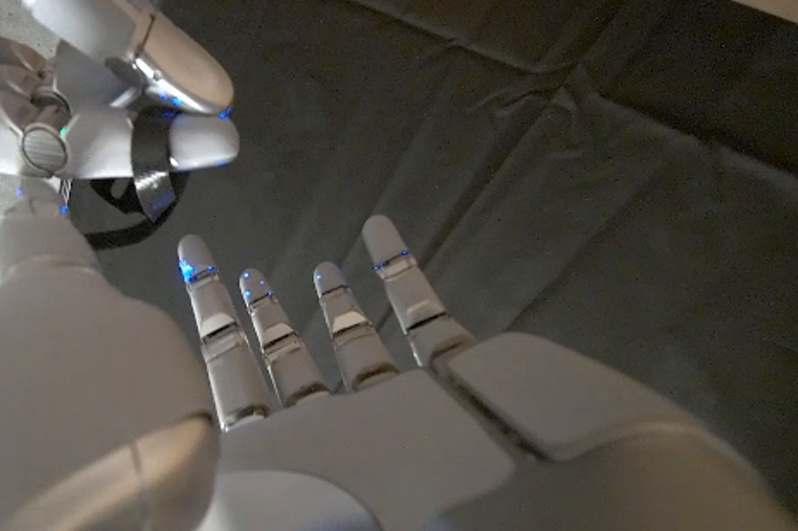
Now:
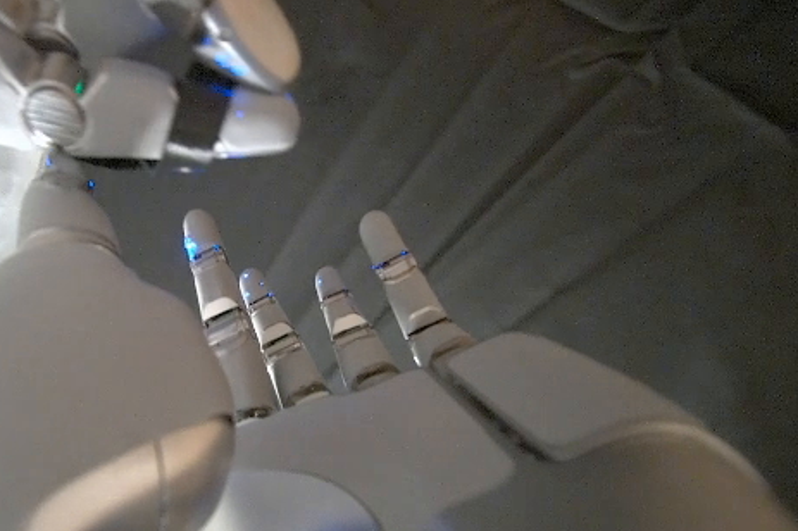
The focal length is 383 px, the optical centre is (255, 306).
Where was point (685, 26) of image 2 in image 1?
[588, 61]
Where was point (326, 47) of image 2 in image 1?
[283, 116]
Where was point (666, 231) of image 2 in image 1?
[612, 242]
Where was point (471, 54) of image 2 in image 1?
[408, 106]
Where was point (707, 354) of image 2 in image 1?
[680, 358]
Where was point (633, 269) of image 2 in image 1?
[590, 282]
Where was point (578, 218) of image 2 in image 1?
[528, 239]
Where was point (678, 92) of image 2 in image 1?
[595, 116]
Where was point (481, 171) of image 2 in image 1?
[433, 206]
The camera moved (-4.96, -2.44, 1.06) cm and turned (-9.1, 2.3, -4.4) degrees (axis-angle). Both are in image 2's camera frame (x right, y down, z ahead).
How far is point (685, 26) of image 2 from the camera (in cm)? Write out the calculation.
In image 1: (588, 61)
Lens distortion: small, but non-square pixels can throw off triangulation
Estimated depth ≈ 33.2 cm
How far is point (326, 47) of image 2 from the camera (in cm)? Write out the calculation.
In image 1: (283, 116)
Lens distortion: small, but non-square pixels can throw off triangulation
Estimated depth ≈ 49.3 cm
